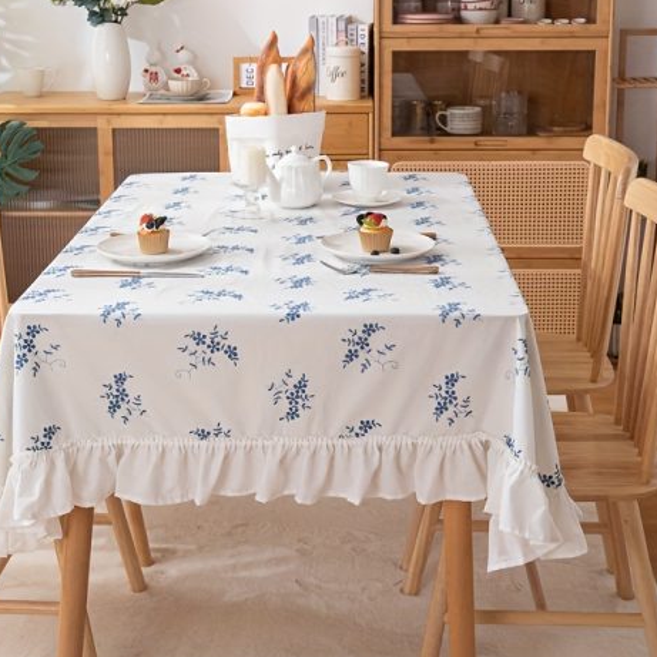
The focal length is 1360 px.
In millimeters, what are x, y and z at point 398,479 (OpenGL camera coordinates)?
(110, -238, -2145)

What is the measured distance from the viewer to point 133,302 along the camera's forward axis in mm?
2126

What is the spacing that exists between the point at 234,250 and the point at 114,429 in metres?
0.51

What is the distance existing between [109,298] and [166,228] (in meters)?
0.38

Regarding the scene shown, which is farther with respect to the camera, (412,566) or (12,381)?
(412,566)

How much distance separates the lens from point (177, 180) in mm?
3237

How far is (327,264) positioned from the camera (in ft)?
7.74

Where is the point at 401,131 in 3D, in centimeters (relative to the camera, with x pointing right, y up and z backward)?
(23, 63, -433)

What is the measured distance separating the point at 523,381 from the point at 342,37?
2.59 m

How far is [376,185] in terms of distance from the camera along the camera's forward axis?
114 inches

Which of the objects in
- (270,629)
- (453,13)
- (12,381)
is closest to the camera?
(12,381)

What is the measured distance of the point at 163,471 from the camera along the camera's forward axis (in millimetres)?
2136

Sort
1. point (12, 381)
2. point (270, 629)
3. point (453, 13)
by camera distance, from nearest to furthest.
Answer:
point (12, 381)
point (270, 629)
point (453, 13)

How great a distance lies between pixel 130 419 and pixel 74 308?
194 mm

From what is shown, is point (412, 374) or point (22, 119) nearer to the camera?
point (412, 374)

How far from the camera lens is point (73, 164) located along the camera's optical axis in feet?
14.2

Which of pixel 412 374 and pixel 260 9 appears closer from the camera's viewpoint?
pixel 412 374

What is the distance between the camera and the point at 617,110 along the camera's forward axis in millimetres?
4473

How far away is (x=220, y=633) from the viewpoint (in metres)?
2.68

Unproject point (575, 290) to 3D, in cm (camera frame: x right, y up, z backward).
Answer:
(73, 11, -404)

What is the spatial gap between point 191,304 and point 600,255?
1148 mm

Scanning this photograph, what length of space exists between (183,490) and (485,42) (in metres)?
2.45

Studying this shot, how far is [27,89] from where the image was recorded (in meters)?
4.44
